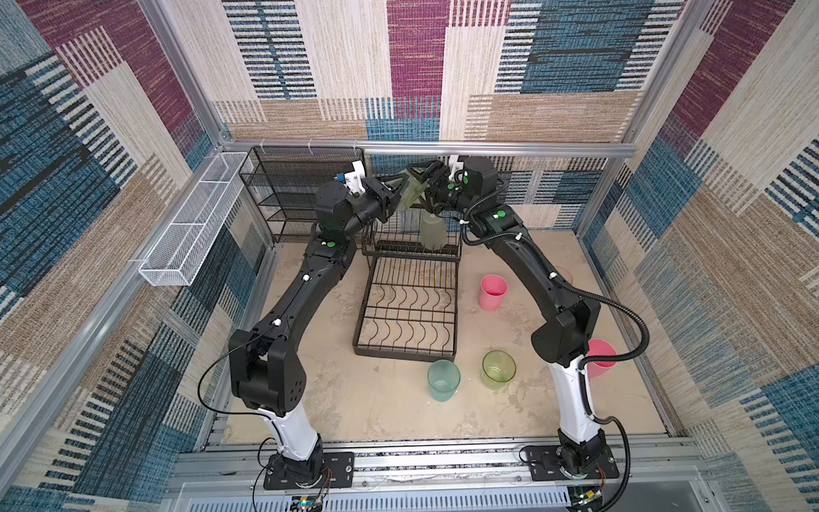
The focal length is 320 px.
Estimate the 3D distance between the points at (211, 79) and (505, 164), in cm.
86.3
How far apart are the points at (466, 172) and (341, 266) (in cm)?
30.2
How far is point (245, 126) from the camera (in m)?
0.924
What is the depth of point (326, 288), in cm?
58.7
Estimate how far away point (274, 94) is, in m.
0.858
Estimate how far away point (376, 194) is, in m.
0.656
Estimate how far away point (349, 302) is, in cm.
104.9
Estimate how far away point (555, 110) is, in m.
0.914
